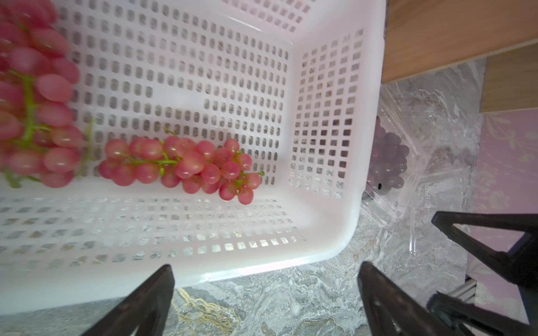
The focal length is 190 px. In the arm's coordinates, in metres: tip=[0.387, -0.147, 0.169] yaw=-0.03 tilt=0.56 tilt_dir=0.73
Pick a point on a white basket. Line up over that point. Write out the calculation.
White basket: at (264, 72)
Where the gripper would land: (219, 203)
Offset right in the image ≈ 0.066 m
Offset up in the image ≈ 0.148 m
Image right, in the arm's axes = (cos(yaw), sin(yaw)) = (cos(-0.03), sin(-0.03)) = (1.000, -0.030)
Image up, in the arm's axes = (-sin(yaw), cos(yaw)) = (0.030, 1.000)
Move = offset right * image right + offset up * image up = 0.066 * (1.000, -0.030) + 0.148 * (0.030, 1.000) = (0.070, 0.146) m
Target = tip + move = (0.387, -0.147) + (0.070, 0.146) = (0.457, -0.001) m
Distance to move = sqrt(0.070^2 + 0.146^2) = 0.162 m
Lined up before moving (within 0.02 m)? 0.162 >= 0.02, so no
